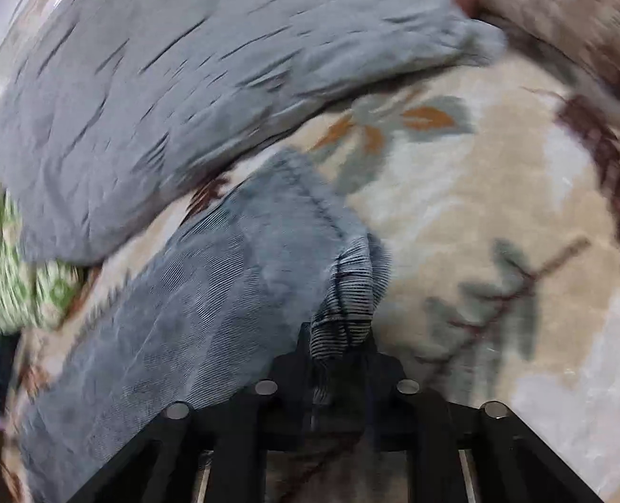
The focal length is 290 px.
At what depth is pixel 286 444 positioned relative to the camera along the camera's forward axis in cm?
6.6

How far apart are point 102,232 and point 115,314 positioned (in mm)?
117

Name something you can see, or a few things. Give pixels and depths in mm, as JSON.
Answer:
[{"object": "pant leg", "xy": [242, 272], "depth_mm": 168}, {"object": "grey quilted cover", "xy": [161, 87], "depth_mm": 199}, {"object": "blanket", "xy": [493, 225], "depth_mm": 128}]

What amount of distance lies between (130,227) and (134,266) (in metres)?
0.04

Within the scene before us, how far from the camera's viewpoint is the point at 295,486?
0.342ft

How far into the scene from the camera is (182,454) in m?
0.06

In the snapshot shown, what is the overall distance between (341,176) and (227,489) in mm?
186

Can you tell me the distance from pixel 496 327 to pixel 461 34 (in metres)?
0.23

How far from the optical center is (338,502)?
93 mm

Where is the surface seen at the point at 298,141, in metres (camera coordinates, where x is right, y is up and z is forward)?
(-0.011, 0.093, 0.235)

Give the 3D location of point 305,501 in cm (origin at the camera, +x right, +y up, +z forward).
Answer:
(-0.5, -11.6, 9.8)

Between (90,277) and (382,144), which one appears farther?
(90,277)

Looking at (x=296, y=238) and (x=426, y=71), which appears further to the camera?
(x=426, y=71)

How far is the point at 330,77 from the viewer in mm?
201

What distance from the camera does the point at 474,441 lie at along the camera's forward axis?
0.194 feet

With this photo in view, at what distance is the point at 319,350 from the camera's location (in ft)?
0.38

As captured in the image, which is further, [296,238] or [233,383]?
[296,238]

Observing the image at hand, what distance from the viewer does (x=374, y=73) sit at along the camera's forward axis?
7.77 inches
